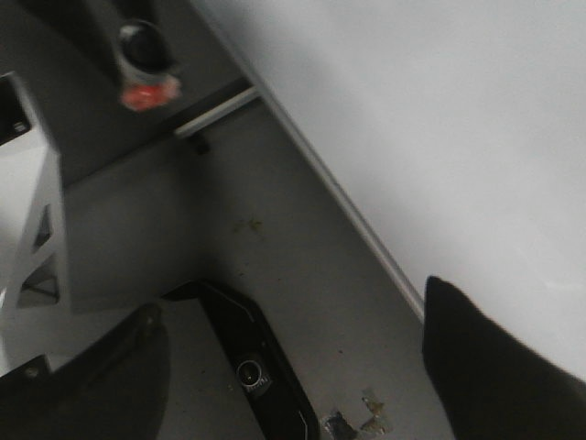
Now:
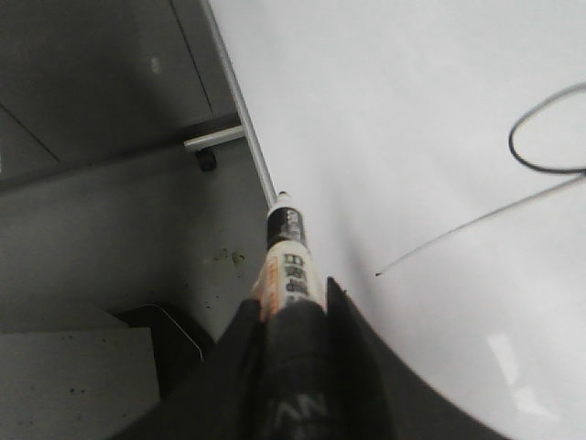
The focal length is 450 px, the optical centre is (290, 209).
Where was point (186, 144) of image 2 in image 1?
[177, 132]
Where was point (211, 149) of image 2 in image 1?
[201, 133]
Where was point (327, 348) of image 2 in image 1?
on the gripper
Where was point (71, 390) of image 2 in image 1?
hidden
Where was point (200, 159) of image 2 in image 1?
[193, 143]
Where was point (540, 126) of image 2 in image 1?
out of view
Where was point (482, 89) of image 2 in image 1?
out of view
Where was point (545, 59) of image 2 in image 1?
out of view
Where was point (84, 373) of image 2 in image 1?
hidden
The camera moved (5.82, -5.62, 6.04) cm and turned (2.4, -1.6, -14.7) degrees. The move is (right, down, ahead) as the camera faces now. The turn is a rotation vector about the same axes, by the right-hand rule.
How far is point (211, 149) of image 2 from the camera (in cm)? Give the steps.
Same point in image 1: (201, 133)
Lens distortion: small
With the camera's turn undone = (201, 133) rotated by (-2.4, 1.6, 14.7) degrees = (234, 134)
Shift in x = 234 - 211 = 23 px
Pixels from centre = 234 - 290 = -56 px
Depth = (focal length * move right - pixels from centre * move ahead) / shift = (450 * 5.82 - (-56) * 6.04) / 23 = (2619 - (-338.24)) / 23 = 2957.24 / 23 = 128.6 cm
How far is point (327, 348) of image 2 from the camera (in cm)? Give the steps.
Same point in image 1: it moves with the camera, so can't triangulate
Depth by eye: about 8.6 cm
